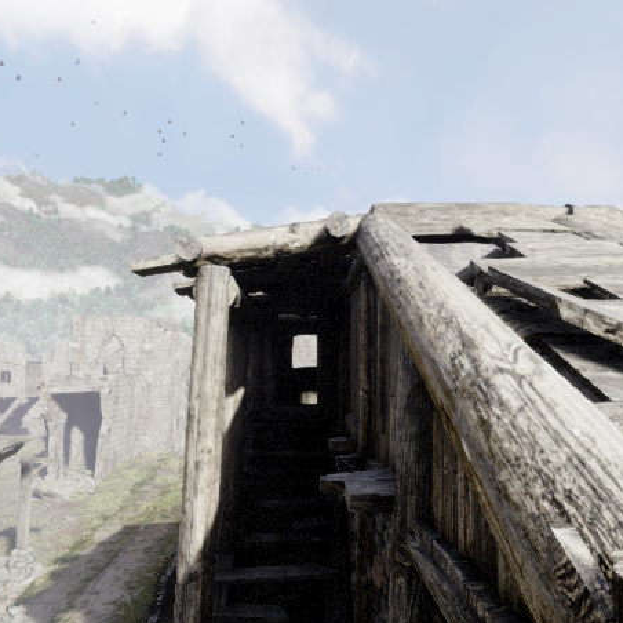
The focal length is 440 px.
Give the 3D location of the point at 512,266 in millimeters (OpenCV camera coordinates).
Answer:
(1790, -393, 3791)

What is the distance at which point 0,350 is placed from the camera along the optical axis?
221 feet

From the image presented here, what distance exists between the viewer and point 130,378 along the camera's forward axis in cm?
3435

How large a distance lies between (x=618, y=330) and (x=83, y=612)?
19.2m

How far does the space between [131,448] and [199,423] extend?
1282 inches

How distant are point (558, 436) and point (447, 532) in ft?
4.43

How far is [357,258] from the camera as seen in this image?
19.9 ft

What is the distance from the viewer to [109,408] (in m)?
30.8

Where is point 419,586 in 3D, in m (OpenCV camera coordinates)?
(0.70, 1.78, 2.68)

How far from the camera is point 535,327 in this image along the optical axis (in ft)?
7.86

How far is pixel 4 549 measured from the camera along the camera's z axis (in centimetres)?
2051

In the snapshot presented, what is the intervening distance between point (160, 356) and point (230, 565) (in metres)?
30.6

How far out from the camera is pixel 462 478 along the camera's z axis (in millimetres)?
2239

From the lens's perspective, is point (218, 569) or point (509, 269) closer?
point (509, 269)

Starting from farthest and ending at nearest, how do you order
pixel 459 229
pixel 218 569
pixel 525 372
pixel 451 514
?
pixel 218 569 > pixel 459 229 > pixel 451 514 > pixel 525 372

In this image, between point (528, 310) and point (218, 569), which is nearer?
point (528, 310)

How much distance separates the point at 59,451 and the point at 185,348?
35.4 feet

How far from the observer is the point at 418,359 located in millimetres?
2671

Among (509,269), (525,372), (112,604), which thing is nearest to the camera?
(525,372)

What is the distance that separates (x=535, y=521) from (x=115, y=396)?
33957 mm

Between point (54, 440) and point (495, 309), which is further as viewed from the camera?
point (54, 440)

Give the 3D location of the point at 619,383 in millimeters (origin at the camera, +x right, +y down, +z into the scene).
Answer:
(1389, 326, 1836)

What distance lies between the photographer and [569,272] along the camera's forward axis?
3.62m
